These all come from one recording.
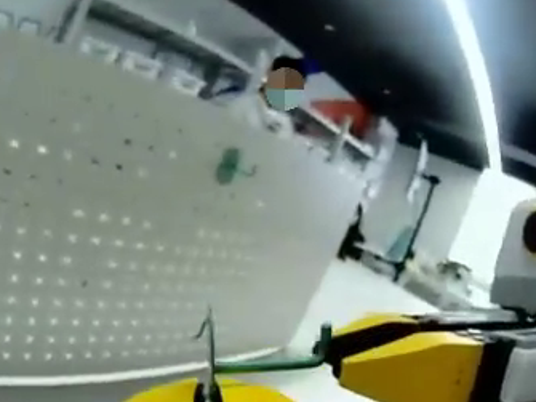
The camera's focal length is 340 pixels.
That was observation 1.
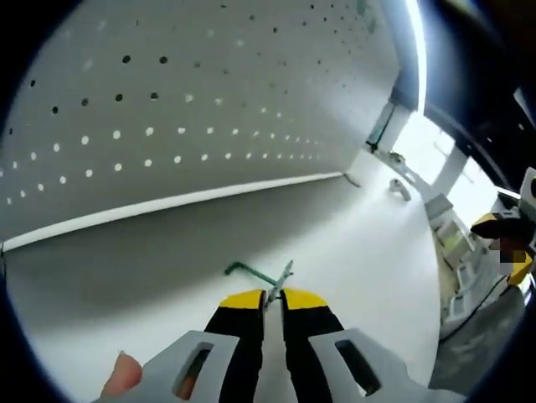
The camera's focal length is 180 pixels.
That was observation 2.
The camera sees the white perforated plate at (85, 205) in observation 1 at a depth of 28 cm.
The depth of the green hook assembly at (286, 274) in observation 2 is 14 cm.
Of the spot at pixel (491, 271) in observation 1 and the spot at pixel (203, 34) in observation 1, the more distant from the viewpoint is the spot at pixel (491, 271) in observation 1.
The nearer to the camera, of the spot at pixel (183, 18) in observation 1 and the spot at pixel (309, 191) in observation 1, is the spot at pixel (309, 191) in observation 1.
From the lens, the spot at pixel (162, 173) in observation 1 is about 33 cm away.
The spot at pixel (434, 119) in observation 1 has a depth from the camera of 426 cm.
